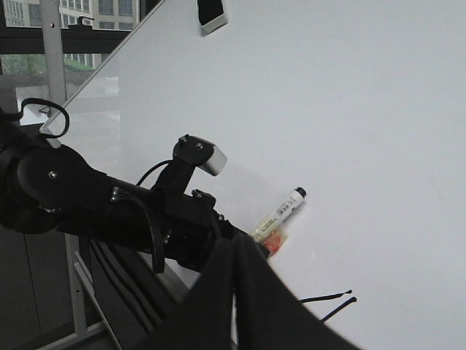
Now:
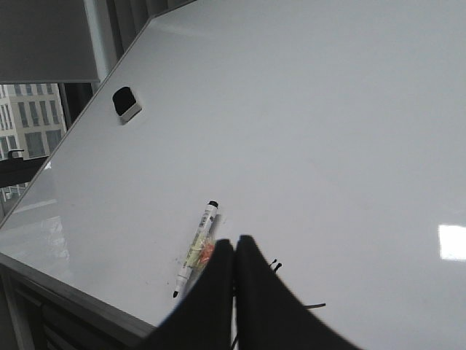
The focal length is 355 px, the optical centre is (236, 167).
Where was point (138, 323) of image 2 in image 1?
[182, 287]
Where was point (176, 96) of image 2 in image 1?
[274, 18]
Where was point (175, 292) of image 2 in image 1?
hidden
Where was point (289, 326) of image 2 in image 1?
on the gripper
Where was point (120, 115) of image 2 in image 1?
[202, 24]
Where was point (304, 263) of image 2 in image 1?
[395, 315]
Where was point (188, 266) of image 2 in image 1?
hidden
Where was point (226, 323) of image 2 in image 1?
on the gripper
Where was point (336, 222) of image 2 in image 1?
[455, 281]
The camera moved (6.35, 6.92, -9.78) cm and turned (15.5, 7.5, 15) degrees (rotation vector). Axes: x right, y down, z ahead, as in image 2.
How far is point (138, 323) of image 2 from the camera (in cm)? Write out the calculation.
Match in image 1: (182, 287)
Lens distortion: small
With the camera's turn undone = (182, 287) rotated by (-15.5, -7.5, -15) degrees = (175, 431)
Disparity in y = 431 - 323 = 108 px
Pixels from centre = 431 - 167 = 264 px
Depth = (focal length * move down - pixels from centre * move ahead) / disparity = (355 * 6.92 - 264 * (-9.78)) / 108 = (2456.6 - (-2581.92)) / 108 = 5038.52 / 108 = 46.7 cm
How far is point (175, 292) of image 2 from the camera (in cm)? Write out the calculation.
Match in image 1: hidden, so can't triangulate
Depth ~ 44.5 cm
